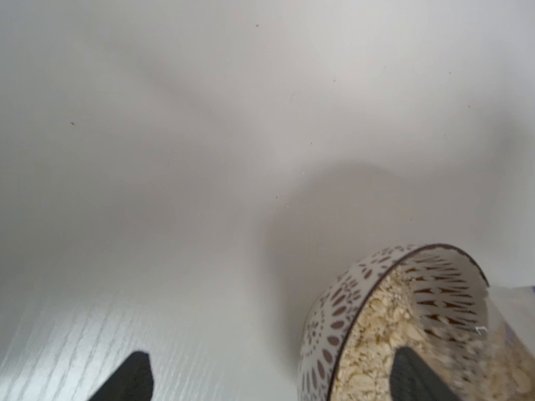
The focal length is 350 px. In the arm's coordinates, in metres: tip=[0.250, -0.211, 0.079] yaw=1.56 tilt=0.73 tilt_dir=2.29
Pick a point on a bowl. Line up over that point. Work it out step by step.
Bowl: pixel (323, 327)
Spot straight below the gripper: (194, 285)
Error right in the picture ≈ 0.035 m
Error up in the picture ≈ -0.011 m
Picture right, in the arm's axes = (cos(yaw), sin(yaw)) = (cos(1.56), sin(1.56)) = (0.011, 1.000)
Picture up, in the arm's axes = (-sin(yaw), cos(yaw)) = (-1.000, 0.011)
Move = error right × picture right + error up × picture up = 0.035 × (0.011, 1.000) + (-0.011) × (-1.000, 0.011) = (0.011, 0.035) m
New position = tip + move = (0.250, -0.211) + (0.011, 0.035) = (0.261, -0.176) m
Distance to move = √(0.011² + 0.035²) = 0.037 m
Lined up before the move (within 0.02 m)? 0.037 ≥ 0.02, so no
